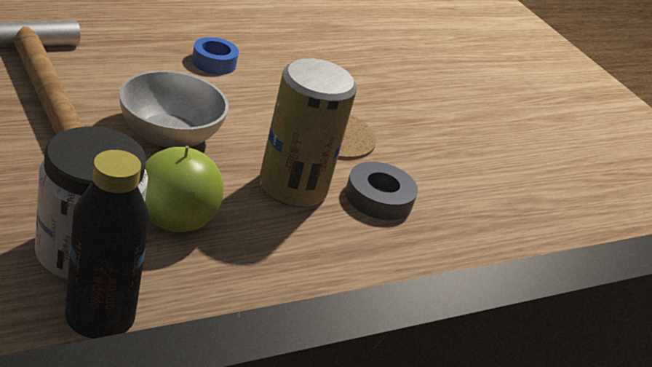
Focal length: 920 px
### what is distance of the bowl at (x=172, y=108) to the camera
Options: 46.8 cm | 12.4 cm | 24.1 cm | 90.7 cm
90.7 cm

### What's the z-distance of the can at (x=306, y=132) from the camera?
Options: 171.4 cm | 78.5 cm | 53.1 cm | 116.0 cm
78.5 cm

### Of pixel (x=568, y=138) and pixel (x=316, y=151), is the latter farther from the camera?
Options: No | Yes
No

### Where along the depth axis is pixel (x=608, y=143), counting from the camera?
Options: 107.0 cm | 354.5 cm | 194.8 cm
107.0 cm

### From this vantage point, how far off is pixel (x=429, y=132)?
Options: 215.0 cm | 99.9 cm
99.9 cm

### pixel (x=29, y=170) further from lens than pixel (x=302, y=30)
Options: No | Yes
No

